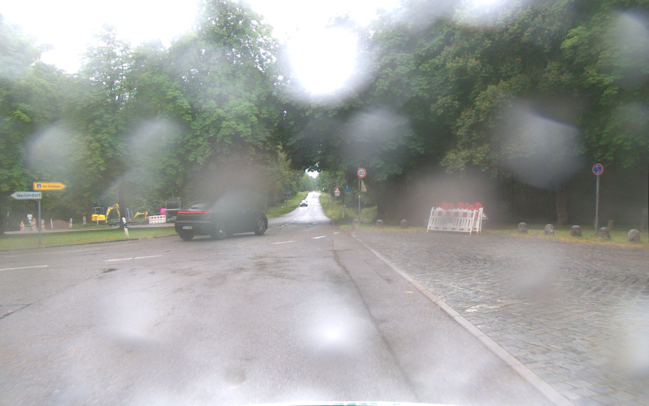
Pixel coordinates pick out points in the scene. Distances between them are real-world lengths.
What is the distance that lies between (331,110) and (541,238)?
52.7ft

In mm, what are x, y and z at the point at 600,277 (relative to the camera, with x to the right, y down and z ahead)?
(5388, 1476, 10845)

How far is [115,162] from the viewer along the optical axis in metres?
34.5

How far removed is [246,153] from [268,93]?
7.12m

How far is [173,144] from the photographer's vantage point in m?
36.3

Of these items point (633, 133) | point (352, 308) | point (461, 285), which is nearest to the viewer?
point (352, 308)

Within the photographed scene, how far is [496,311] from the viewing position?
711 centimetres

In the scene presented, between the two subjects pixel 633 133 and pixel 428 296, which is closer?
pixel 428 296

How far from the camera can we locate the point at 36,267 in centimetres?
1423

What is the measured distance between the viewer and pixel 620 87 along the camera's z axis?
91.2 feet

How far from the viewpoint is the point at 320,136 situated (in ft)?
119

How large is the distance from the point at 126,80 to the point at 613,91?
2760 centimetres

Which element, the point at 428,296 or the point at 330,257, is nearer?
the point at 428,296

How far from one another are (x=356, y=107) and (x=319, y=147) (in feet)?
11.4

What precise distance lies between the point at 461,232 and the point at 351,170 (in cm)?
1684

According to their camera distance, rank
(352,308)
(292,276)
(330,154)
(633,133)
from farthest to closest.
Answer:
1. (330,154)
2. (633,133)
3. (292,276)
4. (352,308)

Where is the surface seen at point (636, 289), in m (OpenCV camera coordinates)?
(5.31, 1.48, 9.44)

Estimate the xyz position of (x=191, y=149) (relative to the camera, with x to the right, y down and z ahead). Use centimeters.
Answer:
(-885, -310, 3503)

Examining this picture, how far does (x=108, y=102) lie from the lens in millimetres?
34067

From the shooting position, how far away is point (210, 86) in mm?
36259

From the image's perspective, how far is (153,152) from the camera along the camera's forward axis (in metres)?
39.1

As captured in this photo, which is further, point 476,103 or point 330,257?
point 476,103

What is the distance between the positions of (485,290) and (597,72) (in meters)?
24.7
